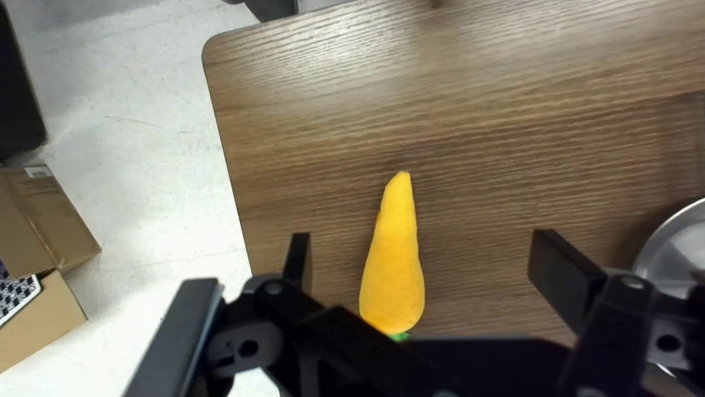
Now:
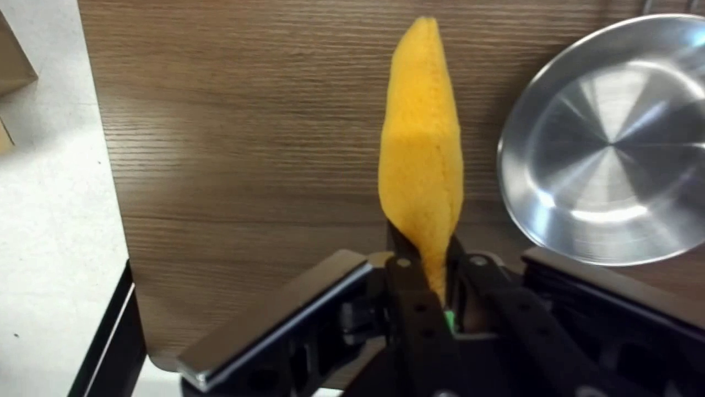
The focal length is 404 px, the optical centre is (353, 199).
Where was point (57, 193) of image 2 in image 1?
[121, 355]
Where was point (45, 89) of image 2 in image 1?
[108, 258]
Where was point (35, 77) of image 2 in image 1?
[99, 250]
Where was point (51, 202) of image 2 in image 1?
[115, 365]
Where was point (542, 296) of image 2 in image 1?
on the gripper
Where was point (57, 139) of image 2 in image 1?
[120, 303]
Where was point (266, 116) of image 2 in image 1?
hidden
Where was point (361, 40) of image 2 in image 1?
[485, 233]
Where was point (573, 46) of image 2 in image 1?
[670, 218]
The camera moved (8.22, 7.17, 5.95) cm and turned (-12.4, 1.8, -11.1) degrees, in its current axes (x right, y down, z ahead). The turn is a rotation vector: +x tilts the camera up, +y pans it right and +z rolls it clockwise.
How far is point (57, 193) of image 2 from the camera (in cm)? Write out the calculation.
Match in image 1: (121, 355)
Lens distortion: small
Without the rotation = (121, 355) rotated by (12.4, -1.8, 11.1) degrees = (98, 217)
Shift in x = 98 - 57 = 41 px
Pixels from centre = 98 - 353 = -255 px
Depth = (focal length * move right - pixels from centre * move ahead) / shift = (404 * 8.22 - (-255) * 5.95) / 41 = (3320.88 - (-1517.25)) / 41 = 4838.13 / 41 = 118.0 cm
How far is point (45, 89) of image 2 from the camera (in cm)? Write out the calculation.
Match in image 1: (108, 258)
Lens distortion: small
Without the rotation = (108, 258) rotated by (12.4, -1.8, 11.1) degrees = (91, 120)
Shift in x = 91 - 45 = 46 px
Pixels from centre = 91 - 353 = -262 px
Depth = (focal length * move right - pixels from centre * move ahead) / shift = (404 * 8.22 - (-262) * 5.95) / 46 = (3320.88 - (-1558.9)) / 46 = 4879.78 / 46 = 106.1 cm
